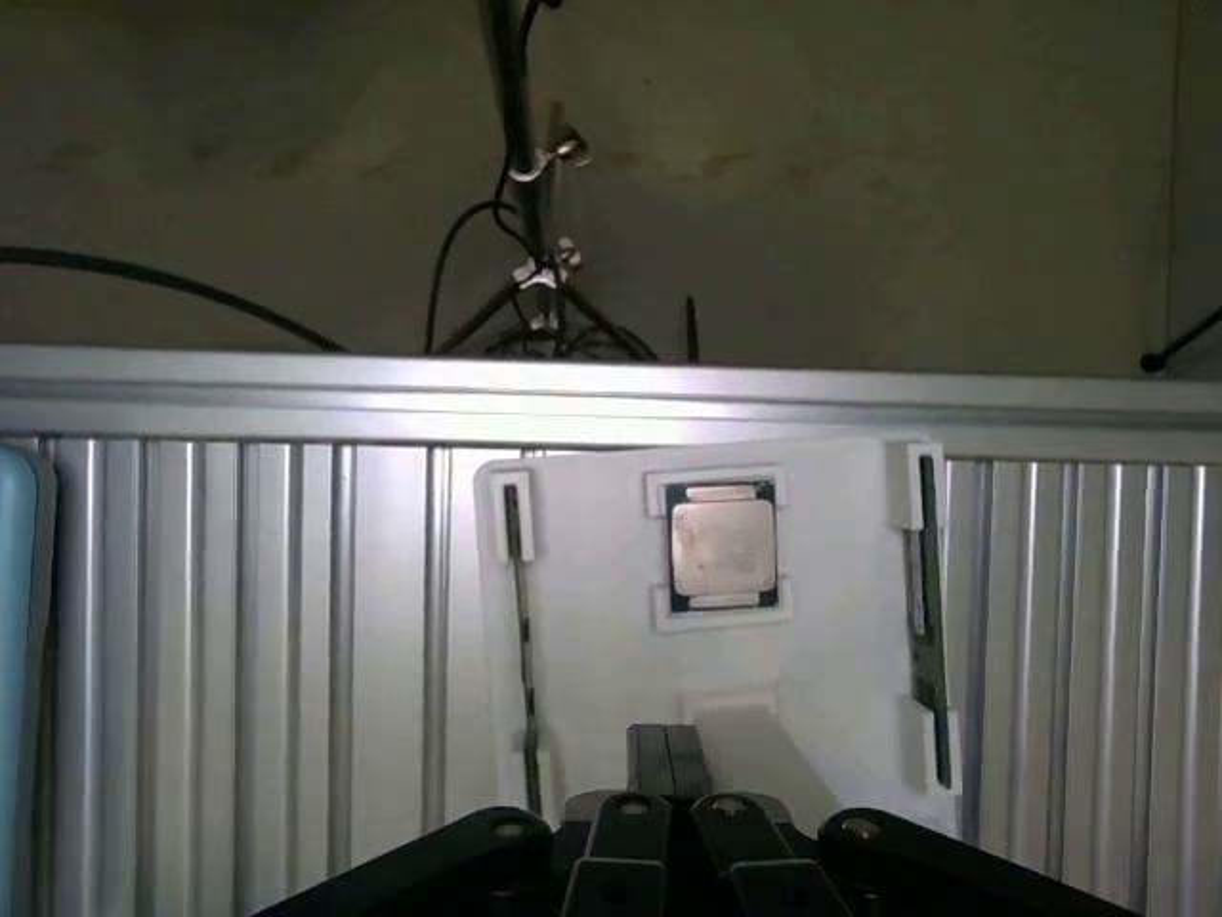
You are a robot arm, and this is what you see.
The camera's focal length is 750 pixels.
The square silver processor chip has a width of 0.042m.
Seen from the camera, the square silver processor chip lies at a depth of 0.301m.
